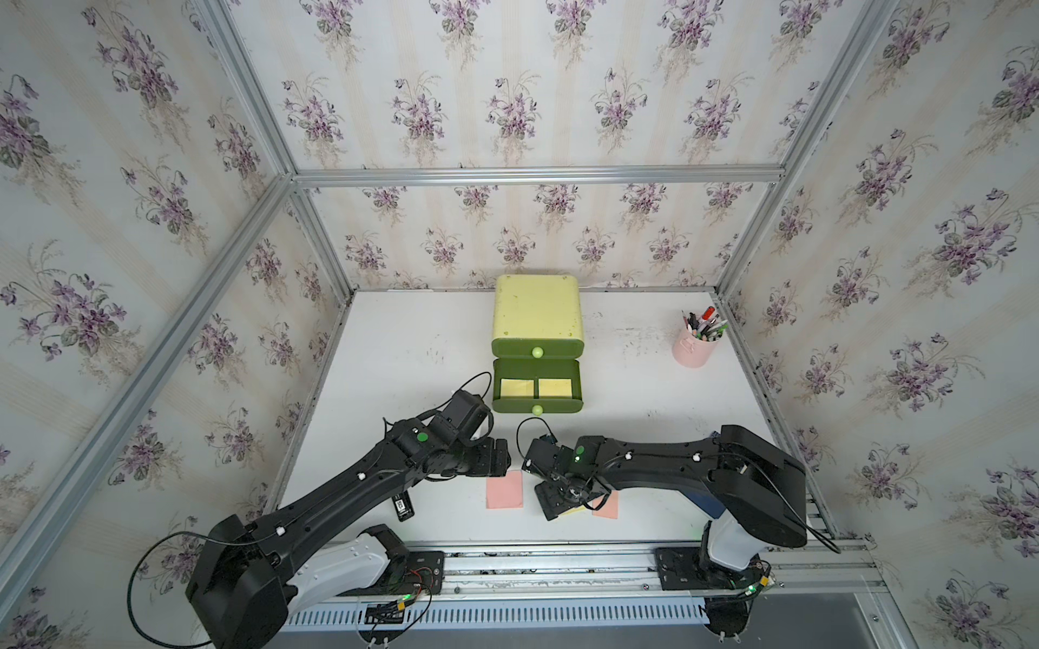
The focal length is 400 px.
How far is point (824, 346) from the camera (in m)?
0.902
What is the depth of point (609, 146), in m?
0.947
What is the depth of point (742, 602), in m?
0.723
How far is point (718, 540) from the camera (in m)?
0.595
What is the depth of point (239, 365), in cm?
81.4
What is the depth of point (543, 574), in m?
0.756
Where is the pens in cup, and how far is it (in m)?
(708, 326), 1.015 m
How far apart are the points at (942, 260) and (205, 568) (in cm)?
112.7
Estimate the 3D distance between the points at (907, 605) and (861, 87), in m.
0.977
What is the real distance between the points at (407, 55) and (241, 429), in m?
0.834
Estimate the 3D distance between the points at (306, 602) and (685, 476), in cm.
50.3
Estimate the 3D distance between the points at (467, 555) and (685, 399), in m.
0.638
